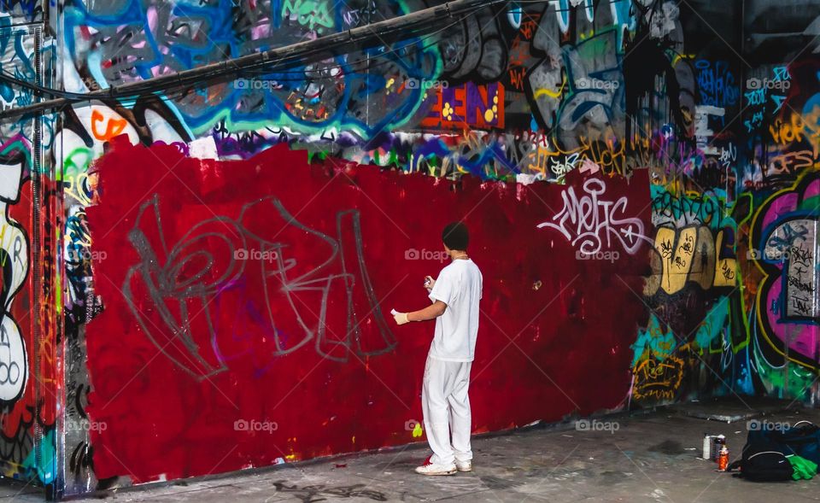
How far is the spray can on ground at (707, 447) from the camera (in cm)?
903.9
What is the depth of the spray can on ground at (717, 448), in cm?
888.3
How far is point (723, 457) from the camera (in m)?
8.586
